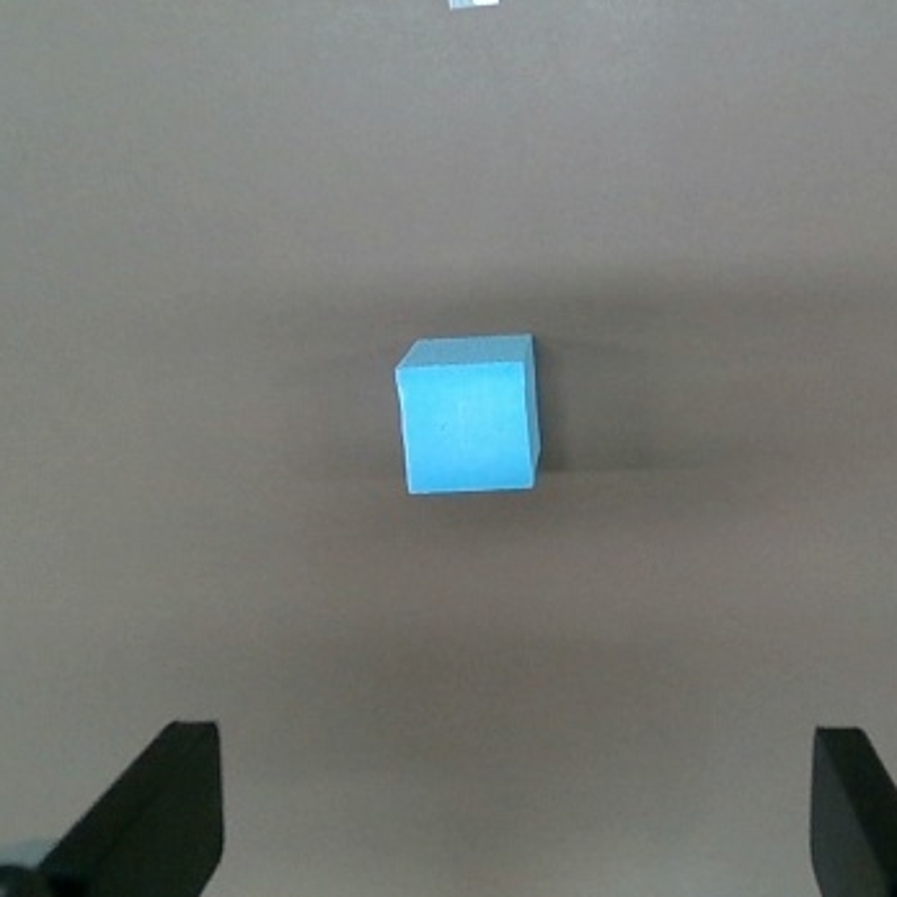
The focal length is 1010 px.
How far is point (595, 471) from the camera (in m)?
0.528
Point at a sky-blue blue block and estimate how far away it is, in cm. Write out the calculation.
Position in the image: (464, 389)
Endpoints: (463, 340), (472, 489)
Span in pixels = √((472 - 463)² + (489 - 340)²) = 149 px
Physical span ≈ 7.1 cm
Depth = focal length · physical span / span in pixels = 1010 · 7.1 / 149 = 48.1 cm
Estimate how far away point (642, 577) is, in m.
0.544
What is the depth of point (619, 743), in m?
0.573
